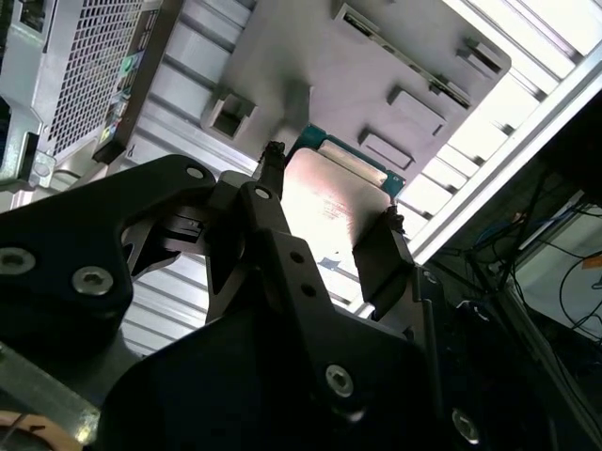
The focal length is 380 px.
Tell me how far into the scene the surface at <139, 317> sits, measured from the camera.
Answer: roughly 52.4 cm
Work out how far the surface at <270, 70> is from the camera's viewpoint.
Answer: roughly 33.8 cm
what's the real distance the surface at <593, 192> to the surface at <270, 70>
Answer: roughly 110.5 cm
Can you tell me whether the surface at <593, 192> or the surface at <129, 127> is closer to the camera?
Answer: the surface at <129, 127>
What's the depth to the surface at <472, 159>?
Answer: roughly 39.0 cm
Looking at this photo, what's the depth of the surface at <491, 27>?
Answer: roughly 32.0 cm
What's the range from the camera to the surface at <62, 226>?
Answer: roughly 7.0 cm
